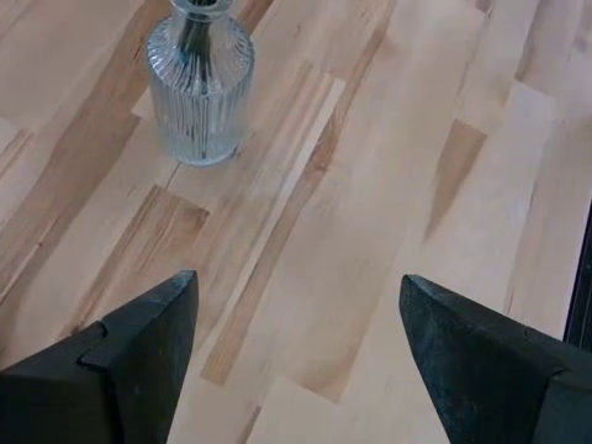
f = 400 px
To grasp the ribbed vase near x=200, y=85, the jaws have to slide left.
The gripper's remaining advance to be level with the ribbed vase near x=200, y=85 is thirteen centimetres.
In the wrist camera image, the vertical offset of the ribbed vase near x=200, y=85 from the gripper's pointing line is five centimetres up.
